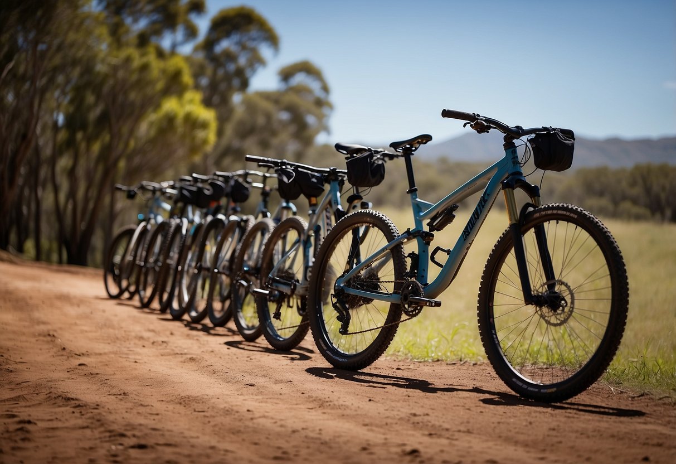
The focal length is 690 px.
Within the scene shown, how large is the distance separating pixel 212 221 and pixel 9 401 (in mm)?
4194

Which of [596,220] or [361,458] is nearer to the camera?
[361,458]

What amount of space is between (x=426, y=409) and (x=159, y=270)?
5.70 meters

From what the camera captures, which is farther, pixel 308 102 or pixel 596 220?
pixel 308 102

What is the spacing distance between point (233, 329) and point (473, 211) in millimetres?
3766

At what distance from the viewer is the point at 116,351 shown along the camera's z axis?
17.9 ft

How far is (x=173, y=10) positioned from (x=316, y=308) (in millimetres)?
23909

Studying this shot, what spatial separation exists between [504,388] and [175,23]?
25.6 metres

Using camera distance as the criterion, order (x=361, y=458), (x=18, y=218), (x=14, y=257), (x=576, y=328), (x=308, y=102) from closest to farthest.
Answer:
1. (x=361, y=458)
2. (x=576, y=328)
3. (x=14, y=257)
4. (x=18, y=218)
5. (x=308, y=102)

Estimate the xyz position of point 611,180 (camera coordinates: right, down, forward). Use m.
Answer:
(7.23, -1.36, 18.30)

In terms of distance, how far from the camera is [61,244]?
2364 centimetres

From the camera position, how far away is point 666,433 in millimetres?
3072

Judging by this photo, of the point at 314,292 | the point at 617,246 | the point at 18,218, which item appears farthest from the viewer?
the point at 18,218

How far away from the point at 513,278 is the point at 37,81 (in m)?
17.1

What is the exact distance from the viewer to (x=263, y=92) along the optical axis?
40094mm

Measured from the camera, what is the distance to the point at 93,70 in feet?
71.5

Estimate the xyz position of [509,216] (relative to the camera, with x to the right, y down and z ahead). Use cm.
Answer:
(98, -9, 393)

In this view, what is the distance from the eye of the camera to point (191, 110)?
81.6ft

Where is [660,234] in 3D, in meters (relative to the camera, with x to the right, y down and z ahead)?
(7.28, 0.06, 15.62)

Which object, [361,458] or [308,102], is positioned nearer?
[361,458]

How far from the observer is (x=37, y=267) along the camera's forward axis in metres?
15.3

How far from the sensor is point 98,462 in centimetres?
263

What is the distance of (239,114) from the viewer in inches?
1459
